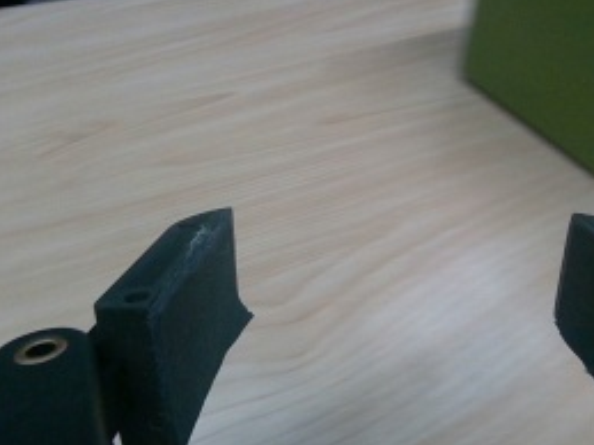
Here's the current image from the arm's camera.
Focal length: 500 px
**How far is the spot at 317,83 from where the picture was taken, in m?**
about 0.322 meters

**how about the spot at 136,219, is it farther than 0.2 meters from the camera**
yes

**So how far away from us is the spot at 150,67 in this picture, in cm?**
about 34.6 centimeters

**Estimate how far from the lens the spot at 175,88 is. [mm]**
about 326 millimeters

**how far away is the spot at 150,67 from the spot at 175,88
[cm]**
about 3.5 centimeters

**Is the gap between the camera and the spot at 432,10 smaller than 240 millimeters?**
no

